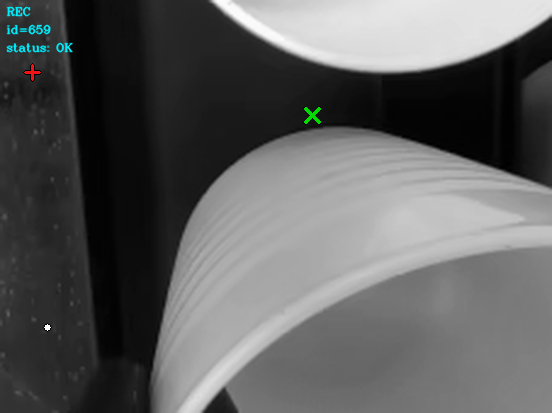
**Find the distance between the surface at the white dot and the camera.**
20 centimetres

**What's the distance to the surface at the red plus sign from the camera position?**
18 centimetres

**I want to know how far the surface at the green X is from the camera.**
21 centimetres

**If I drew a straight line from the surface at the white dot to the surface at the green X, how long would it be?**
9 centimetres

